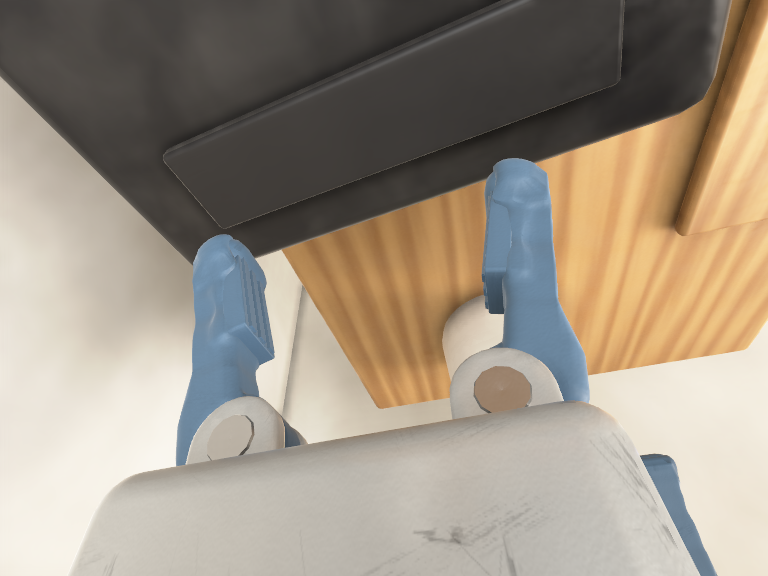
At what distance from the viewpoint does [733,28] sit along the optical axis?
344mm

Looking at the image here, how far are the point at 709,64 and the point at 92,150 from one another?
319 millimetres

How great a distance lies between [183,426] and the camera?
7.9 cm

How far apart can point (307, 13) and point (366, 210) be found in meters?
0.105

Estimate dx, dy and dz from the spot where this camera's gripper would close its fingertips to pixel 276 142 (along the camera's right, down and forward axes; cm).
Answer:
(-4.7, -5.3, 7.0)

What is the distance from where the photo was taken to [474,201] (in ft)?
1.522

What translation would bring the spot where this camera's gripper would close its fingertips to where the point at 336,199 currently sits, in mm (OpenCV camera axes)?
(-23, -35, 114)

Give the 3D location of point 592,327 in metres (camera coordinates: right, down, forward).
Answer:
(0.350, 0.066, 0.650)

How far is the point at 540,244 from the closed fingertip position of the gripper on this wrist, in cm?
5.4

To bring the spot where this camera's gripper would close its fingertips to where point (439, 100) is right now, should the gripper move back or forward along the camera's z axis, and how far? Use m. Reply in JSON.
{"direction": "forward", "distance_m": 0.058}

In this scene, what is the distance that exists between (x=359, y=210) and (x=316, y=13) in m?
0.103

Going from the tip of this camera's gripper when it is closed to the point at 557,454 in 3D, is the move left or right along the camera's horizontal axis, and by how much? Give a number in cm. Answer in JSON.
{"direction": "right", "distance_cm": 2.5}

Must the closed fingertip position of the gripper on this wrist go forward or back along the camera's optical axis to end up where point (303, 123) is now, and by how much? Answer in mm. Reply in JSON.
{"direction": "forward", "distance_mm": 64}

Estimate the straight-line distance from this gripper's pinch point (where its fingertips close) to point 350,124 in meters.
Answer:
0.089

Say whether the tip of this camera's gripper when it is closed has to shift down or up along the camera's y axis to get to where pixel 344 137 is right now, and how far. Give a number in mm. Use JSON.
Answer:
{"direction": "up", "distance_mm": 55}

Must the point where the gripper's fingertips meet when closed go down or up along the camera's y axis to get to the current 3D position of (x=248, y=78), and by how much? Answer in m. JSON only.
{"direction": "up", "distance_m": 0.081}

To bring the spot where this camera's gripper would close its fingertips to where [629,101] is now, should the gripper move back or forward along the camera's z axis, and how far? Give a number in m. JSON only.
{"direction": "forward", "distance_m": 0.079}

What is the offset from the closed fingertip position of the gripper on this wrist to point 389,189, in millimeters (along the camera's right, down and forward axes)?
(9, -40, 111)

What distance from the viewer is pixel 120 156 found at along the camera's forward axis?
8.32 inches

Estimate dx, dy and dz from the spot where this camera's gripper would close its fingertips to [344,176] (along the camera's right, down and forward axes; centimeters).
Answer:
(-1.5, -4.0, 8.5)
